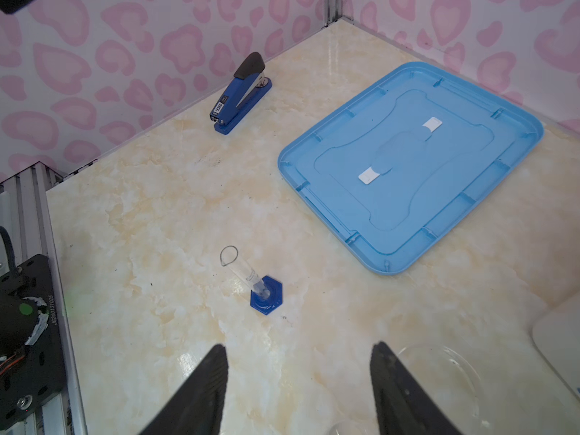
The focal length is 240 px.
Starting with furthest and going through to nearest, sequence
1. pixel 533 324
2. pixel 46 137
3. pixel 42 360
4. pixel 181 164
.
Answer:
pixel 46 137, pixel 181 164, pixel 42 360, pixel 533 324

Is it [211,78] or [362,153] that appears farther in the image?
[211,78]

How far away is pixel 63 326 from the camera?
0.328 metres

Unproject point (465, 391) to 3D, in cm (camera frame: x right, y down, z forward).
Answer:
(17.1, 15.9, 23.2)

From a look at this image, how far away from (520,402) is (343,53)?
0.576 metres

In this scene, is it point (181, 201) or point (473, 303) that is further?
point (181, 201)

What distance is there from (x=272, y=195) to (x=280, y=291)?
0.452 feet

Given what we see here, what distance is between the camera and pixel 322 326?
0.916 ft

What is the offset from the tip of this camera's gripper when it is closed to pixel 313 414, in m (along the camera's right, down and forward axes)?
(0.022, 0.134, 0.150)

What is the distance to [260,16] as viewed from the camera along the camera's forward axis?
549 mm

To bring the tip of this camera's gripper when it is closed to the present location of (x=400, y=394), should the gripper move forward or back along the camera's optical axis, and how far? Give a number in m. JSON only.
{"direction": "back", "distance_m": 0.027}

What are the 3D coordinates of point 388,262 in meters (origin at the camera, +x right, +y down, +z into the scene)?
(0.122, 0.052, 0.297)

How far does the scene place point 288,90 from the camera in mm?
484

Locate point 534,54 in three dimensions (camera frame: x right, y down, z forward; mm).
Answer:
(369, -229, 358)

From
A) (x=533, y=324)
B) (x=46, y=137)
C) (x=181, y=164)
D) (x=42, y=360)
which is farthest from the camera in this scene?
(x=46, y=137)

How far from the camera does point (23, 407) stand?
276mm

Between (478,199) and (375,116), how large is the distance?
19.6 cm

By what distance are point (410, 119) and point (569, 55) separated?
0.692ft

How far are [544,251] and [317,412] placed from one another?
1.013 ft

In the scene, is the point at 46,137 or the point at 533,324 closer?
the point at 533,324

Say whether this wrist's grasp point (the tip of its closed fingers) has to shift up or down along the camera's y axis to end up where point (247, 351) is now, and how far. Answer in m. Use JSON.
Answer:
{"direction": "down", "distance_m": 0.092}

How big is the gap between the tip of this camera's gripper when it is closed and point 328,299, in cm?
20.6

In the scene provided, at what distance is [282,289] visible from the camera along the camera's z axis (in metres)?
0.305

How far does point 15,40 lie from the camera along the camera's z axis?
381 mm

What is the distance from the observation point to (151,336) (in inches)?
11.99

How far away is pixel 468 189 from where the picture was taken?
32.1 cm

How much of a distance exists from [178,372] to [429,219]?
0.348 meters
